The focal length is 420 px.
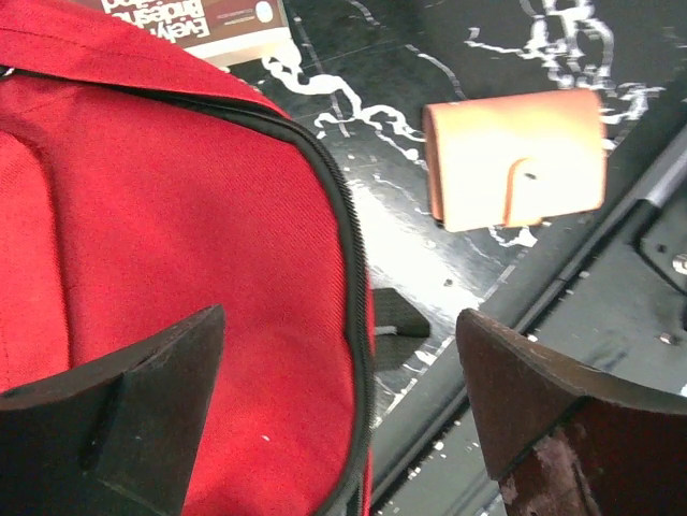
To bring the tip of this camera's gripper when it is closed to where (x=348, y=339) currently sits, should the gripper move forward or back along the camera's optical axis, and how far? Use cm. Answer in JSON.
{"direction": "forward", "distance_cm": 3.3}

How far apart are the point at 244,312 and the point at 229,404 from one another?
52 millimetres

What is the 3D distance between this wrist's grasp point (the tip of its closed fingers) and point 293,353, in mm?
61

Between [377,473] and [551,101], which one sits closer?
[551,101]

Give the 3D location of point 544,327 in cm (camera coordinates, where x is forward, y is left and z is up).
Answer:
(29.0, -13.9, -4.6)

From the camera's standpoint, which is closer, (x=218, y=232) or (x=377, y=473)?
(x=218, y=232)

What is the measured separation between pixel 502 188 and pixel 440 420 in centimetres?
16.5

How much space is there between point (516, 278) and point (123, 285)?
0.801 ft

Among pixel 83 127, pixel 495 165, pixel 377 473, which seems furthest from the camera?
pixel 377 473

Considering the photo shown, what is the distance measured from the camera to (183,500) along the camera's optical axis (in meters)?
0.112

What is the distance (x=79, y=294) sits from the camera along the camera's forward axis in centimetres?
21.5

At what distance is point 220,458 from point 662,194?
330 mm

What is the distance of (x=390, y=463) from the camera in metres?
0.295

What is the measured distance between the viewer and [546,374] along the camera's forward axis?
0.279 ft

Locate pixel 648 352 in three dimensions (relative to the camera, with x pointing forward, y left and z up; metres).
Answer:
(0.294, -0.216, -0.064)

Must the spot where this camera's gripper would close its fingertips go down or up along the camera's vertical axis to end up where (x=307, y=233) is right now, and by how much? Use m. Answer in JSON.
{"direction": "up", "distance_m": 0.031}

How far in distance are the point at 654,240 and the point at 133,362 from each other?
32.2cm

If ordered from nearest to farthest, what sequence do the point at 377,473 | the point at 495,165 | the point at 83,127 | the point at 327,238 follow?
1. the point at 327,238
2. the point at 83,127
3. the point at 495,165
4. the point at 377,473

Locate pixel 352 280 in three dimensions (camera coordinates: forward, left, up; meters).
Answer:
(0.175, -0.003, -0.008)

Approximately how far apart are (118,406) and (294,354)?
123mm

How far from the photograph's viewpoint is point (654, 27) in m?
0.275

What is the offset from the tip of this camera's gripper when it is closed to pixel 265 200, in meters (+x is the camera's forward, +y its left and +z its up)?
(0.031, 0.032, 0.046)

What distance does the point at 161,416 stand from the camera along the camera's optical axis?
98mm

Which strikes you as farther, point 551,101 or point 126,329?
point 551,101

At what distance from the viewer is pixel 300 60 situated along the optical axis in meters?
0.258

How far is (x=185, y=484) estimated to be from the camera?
113mm

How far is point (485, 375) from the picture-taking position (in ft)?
0.389
